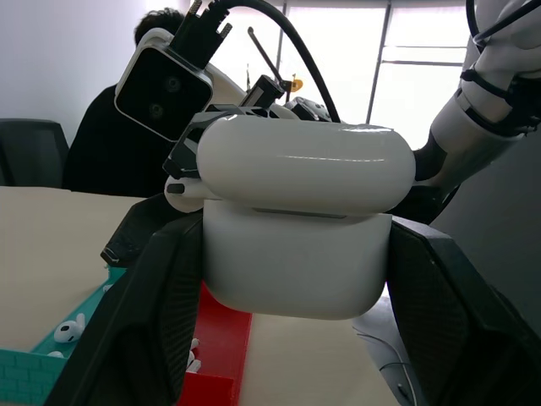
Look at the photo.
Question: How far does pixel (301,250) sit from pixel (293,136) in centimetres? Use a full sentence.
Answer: The actual distance between pixel (293,136) and pixel (301,250) is close to 2.8 centimeters.

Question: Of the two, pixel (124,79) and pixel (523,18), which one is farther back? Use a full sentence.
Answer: Comparing pixel (523,18) and pixel (124,79), the more distant object is pixel (523,18).

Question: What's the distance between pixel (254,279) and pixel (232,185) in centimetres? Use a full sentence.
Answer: The direct distance between pixel (254,279) and pixel (232,185) works out to 2.6 centimeters.

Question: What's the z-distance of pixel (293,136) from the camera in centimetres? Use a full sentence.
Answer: From the look of it, pixel (293,136) is 7.7 centimeters from the camera.

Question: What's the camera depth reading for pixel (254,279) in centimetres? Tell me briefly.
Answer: The distance between the lens and pixel (254,279) is 8.6 centimeters.

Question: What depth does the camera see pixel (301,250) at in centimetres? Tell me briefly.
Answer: From the lens, pixel (301,250) is about 8.4 centimeters away.

